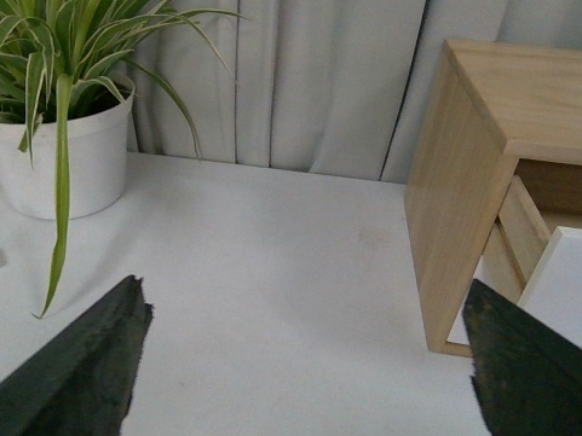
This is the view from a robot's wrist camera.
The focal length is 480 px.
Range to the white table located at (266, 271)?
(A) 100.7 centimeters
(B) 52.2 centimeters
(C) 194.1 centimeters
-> B
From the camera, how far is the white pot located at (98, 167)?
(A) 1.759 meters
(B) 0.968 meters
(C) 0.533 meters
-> C
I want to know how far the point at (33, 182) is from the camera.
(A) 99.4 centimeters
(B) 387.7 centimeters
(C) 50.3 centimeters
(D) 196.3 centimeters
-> C
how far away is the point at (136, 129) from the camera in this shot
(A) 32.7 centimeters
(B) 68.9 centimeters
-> B
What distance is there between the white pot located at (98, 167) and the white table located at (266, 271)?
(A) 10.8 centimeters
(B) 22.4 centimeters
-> B
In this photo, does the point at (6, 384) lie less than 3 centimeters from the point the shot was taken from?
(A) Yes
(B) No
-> B
